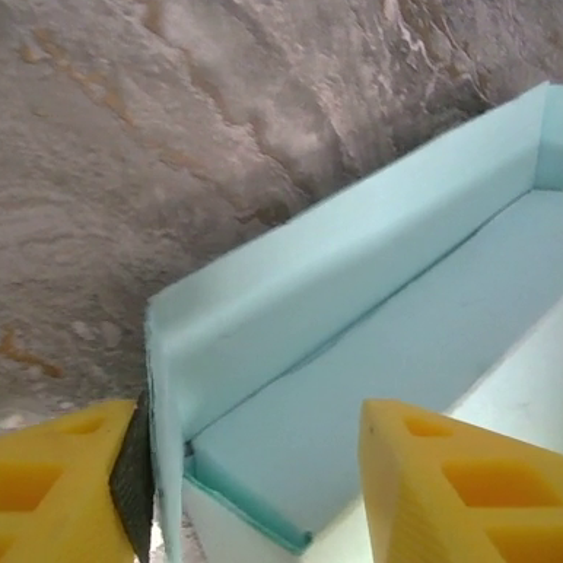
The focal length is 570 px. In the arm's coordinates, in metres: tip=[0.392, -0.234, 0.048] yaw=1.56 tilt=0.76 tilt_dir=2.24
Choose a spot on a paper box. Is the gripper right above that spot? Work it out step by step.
Paper box: at (482, 283)
Going straight down, the gripper lands at: (181, 394)
Error right in the picture ≈ 0.078 m
Error up in the picture ≈ 0.018 m
Picture right, in the arm's axes = (cos(yaw), sin(yaw)) = (cos(1.56), sin(1.56)) = (0.011, 1.000)
Picture up, in the arm's axes = (-sin(yaw), cos(yaw)) = (-1.000, 0.011)
Move = error right * picture right + error up * picture up = 0.078 * (0.011, 1.000) + 0.018 * (-1.000, 0.011) = (-0.017, 0.078) m
Goal = tip + move = (0.392, -0.234) + (-0.017, 0.078) = (0.375, -0.156) m
Distance to move = sqrt((-0.017)^2 + 0.078^2) = 0.080 m
Lined up (within 0.02 m)? 0.080 >= 0.02, so no
